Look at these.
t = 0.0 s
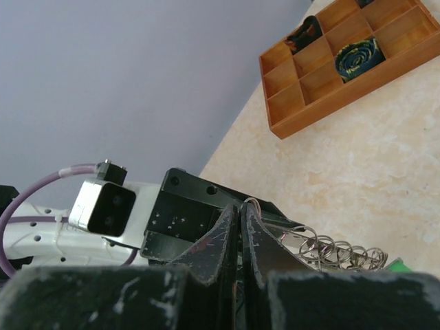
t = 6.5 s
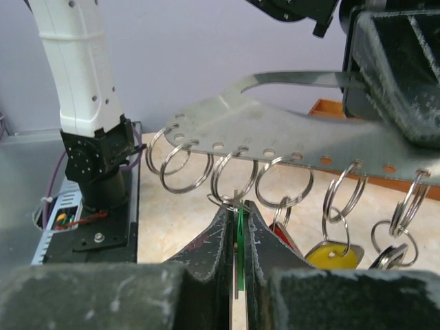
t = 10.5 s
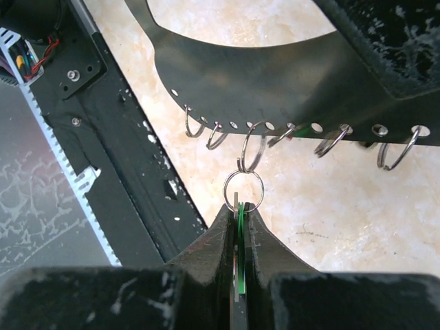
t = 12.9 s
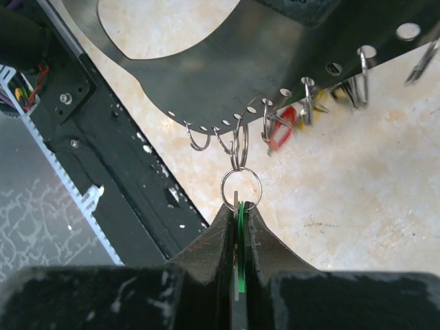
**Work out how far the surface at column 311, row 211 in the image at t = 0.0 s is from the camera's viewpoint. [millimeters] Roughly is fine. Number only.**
532

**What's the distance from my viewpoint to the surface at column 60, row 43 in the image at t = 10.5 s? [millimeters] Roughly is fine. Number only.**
374

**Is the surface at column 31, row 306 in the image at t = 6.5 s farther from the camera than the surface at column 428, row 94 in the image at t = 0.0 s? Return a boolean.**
False

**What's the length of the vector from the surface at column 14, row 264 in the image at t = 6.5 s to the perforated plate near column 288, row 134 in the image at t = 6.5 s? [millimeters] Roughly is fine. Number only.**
435

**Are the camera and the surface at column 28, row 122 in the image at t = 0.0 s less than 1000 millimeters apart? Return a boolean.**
True

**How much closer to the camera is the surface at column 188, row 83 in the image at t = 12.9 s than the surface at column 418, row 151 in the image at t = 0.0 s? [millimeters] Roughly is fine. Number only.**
323

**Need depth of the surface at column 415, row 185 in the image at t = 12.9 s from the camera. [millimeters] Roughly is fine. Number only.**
241

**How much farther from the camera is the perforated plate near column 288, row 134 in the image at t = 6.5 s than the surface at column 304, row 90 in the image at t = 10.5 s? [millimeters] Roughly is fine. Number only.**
31

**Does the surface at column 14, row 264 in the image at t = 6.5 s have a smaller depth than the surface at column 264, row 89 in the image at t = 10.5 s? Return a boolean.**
False

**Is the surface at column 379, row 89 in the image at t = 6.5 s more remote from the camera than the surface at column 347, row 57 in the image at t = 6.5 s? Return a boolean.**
False

